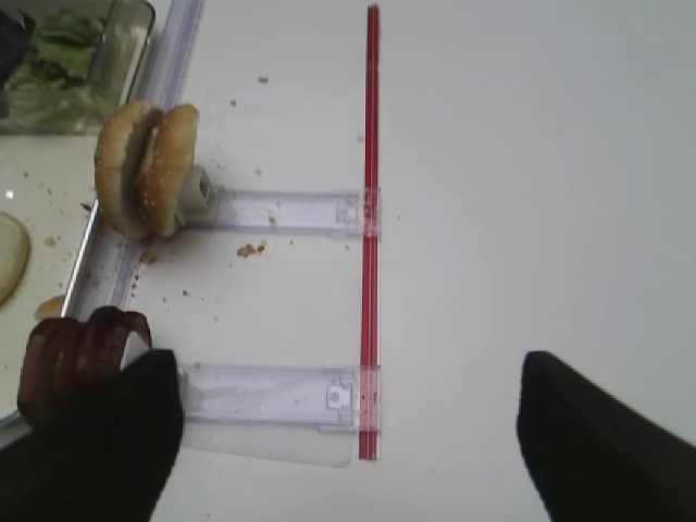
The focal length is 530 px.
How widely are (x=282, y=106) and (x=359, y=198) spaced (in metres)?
0.110

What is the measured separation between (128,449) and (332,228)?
0.940 ft

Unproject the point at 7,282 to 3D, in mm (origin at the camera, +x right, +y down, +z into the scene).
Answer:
(-218, 24, 339)

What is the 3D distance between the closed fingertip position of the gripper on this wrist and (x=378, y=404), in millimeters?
207

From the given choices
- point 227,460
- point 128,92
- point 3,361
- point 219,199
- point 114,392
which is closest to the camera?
point 114,392

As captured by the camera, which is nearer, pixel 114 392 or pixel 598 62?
pixel 114 392

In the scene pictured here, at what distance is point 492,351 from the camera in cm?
33.4

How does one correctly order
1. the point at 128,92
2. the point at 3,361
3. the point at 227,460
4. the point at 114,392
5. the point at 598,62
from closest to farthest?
the point at 114,392 < the point at 227,460 < the point at 3,361 < the point at 128,92 < the point at 598,62

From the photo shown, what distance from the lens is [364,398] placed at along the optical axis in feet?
1.043

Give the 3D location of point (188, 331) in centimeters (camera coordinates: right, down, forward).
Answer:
(-10.3, 5.5, 33.7)

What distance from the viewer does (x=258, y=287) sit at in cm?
35.3

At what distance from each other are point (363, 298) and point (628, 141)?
248 mm

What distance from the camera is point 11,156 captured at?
40.1cm

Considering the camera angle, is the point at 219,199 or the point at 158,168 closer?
the point at 158,168

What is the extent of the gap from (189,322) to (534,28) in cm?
39.0

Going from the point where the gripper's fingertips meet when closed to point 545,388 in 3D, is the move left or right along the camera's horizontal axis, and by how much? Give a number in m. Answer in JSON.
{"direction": "right", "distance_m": 0.038}

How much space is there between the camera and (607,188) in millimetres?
396

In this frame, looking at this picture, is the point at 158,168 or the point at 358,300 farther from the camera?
the point at 358,300

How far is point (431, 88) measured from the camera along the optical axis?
446 millimetres

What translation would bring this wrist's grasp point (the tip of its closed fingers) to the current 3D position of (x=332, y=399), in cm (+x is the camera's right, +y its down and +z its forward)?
(-1.1, 6.0, 19.8)

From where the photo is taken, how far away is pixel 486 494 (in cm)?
29.5

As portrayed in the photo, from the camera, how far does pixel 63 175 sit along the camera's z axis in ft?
1.289

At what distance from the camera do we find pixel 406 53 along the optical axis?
1.530ft

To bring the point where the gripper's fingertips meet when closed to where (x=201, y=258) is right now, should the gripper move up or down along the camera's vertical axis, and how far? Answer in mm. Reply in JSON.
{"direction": "up", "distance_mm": 24}

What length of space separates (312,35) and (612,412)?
1.478ft

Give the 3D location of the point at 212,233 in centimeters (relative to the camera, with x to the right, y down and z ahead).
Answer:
(-9.7, -0.8, 37.3)

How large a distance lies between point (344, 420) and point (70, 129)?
301 millimetres
